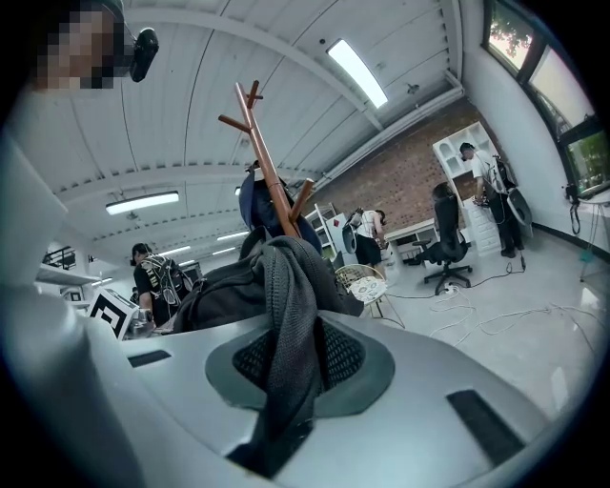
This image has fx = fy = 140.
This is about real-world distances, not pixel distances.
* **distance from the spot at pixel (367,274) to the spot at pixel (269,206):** 184.5 cm
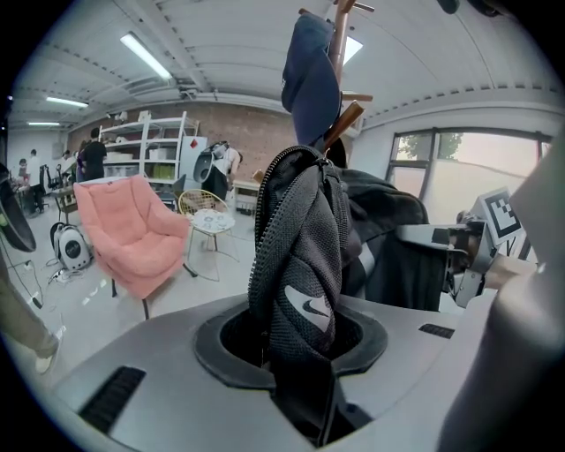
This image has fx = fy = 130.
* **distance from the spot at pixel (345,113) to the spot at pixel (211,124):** 353.2 cm
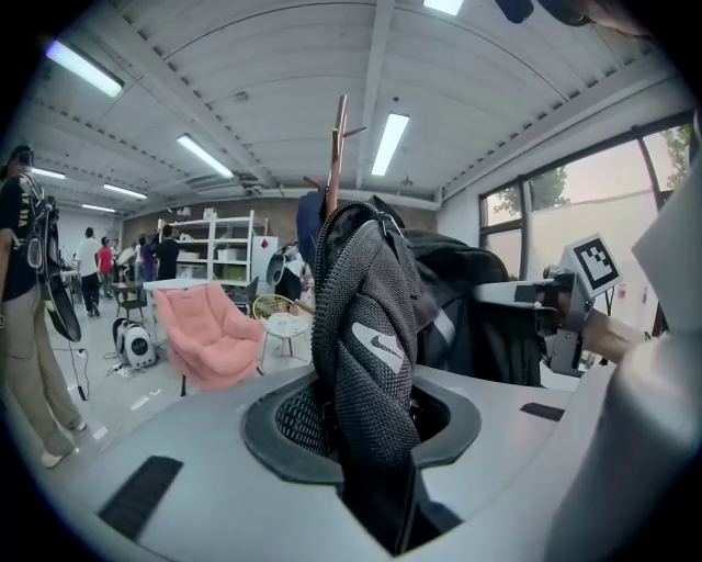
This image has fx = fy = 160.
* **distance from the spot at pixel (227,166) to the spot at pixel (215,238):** 161.6 cm
